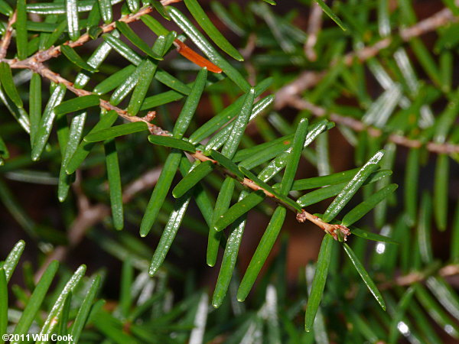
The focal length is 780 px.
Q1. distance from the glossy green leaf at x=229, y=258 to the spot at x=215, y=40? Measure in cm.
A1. 2.7 cm

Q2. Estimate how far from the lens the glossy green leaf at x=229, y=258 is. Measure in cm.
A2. 9.2 cm

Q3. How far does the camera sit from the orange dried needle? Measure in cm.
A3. 10.1 cm

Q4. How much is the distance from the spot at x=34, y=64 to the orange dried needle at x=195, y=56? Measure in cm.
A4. 2.0 cm

